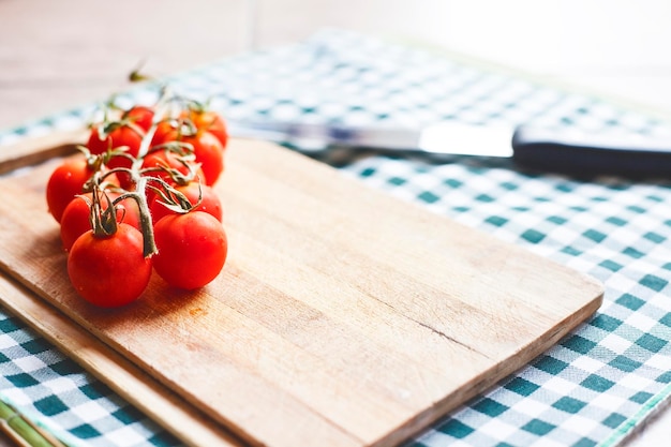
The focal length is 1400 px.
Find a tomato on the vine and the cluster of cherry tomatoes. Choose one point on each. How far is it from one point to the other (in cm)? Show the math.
Tomato on the vine: pixel (109, 267), depth ≈ 52.9 cm
Cluster of cherry tomatoes: pixel (143, 200), depth ≈ 52.6 cm
Gap in the image plane ≈ 2.8 cm
Depth gap = 52.9 - 52.6 = 0.3 cm
Total distance = sqrt(gap in the image plane^2 + depth gap^2) = sqrt(2.8^2 + 0.3^2) = 2.8 cm
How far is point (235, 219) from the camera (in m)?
0.620
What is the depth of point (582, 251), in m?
0.622
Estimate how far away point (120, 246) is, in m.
0.529
